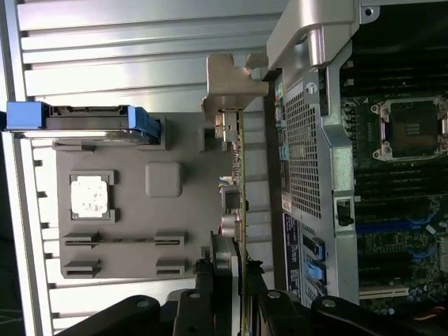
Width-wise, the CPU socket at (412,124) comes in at 8 cm.
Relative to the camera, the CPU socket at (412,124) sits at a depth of 37 cm.
